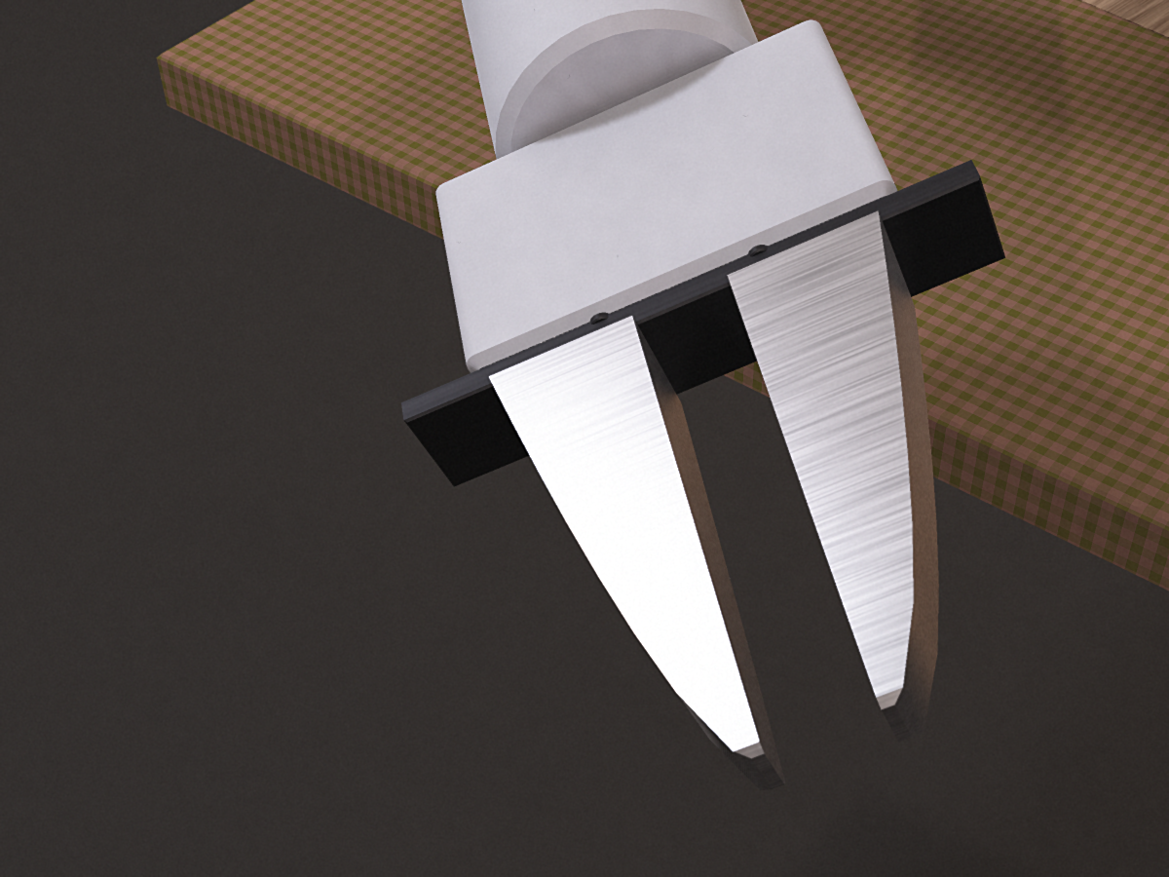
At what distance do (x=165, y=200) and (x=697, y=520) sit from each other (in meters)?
1.690

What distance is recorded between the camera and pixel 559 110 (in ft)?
1.276

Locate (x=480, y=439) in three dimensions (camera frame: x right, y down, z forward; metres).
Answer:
(-0.021, 0.000, 0.363)

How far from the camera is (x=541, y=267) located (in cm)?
36.5

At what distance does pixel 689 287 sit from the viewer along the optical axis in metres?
0.347

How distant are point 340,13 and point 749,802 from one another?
0.738m

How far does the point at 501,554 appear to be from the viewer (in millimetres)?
1528

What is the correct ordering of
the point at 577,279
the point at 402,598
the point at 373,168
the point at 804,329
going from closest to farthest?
the point at 804,329
the point at 577,279
the point at 373,168
the point at 402,598

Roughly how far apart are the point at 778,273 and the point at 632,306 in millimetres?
31

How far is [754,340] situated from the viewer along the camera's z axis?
13.01 inches

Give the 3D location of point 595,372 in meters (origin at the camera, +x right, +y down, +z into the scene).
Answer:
(0.002, -0.013, 0.341)

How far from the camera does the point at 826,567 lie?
150.8 centimetres

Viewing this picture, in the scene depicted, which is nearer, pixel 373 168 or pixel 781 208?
pixel 781 208

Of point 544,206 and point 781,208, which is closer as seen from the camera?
point 781,208

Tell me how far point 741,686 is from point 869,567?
0.095ft

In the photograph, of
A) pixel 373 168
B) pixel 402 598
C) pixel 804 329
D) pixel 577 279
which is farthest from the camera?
pixel 402 598

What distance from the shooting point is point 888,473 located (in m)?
0.303

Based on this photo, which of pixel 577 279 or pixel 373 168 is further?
pixel 373 168

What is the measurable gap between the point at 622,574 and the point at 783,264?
7.0 cm

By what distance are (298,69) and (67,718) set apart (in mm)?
786

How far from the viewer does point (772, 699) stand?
1408 mm

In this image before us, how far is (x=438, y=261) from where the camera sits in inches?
71.96

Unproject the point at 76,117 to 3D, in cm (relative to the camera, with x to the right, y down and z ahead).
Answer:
(-58.5, -37.0, 204.0)
